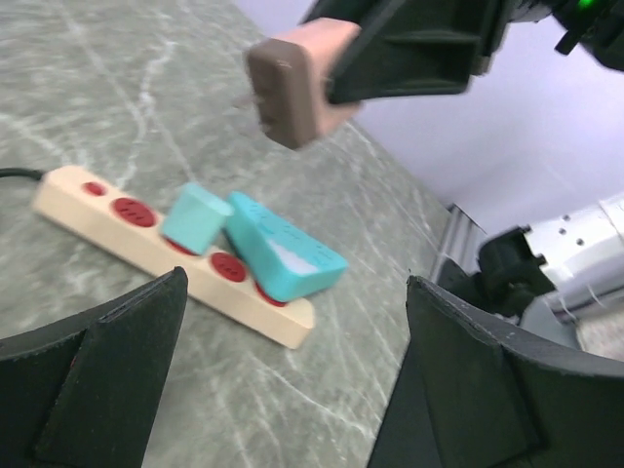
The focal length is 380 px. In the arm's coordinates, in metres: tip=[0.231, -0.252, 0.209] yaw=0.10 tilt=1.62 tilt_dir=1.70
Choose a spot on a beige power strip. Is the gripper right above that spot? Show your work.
Beige power strip: at (74, 199)
Going straight down, the gripper lands at: (159, 417)
Offset right in the image ~ -0.112 m
Offset up in the image ~ 0.123 m
Image right, in the arm's axes = (cos(yaw), sin(yaw)) = (cos(0.10), sin(0.10)) = (0.995, 0.100)
Image up, in the arm's axes = (-sin(yaw), cos(yaw)) = (-0.100, 0.995)
Move = offset right * image right + offset up * image up = -0.112 * (0.995, 0.100) + 0.123 * (-0.100, 0.995) = (-0.124, 0.111) m
New position = tip + move = (0.231, -0.252) + (-0.124, 0.111) = (0.107, -0.141) m
Length of the move = sqrt((-0.124)**2 + 0.111**2) = 0.166 m
Lined up (within 0.02 m)? 0.166 >= 0.02, so no
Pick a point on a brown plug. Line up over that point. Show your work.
Brown plug: at (289, 65)
Going straight down, the gripper lands at: (159, 417)
Offset right in the image ~ -0.035 m, after correcting for the viewing angle (in raw pixels, the point is right of the landing spot)
Offset up in the image ~ 0.052 m
Image right, in the arm's axes = (cos(yaw), sin(yaw)) = (cos(0.10), sin(0.10)) = (0.995, 0.100)
Image up, in the arm's axes = (-sin(yaw), cos(yaw)) = (-0.100, 0.995)
Move = offset right * image right + offset up * image up = -0.035 * (0.995, 0.100) + 0.052 * (-0.100, 0.995) = (-0.040, 0.048) m
New position = tip + move = (0.231, -0.252) + (-0.040, 0.048) = (0.191, -0.204) m
Length of the move = sqrt((-0.040)**2 + 0.048**2) = 0.062 m
Lined up before the move (within 0.02 m)? 0.062 >= 0.02, so no
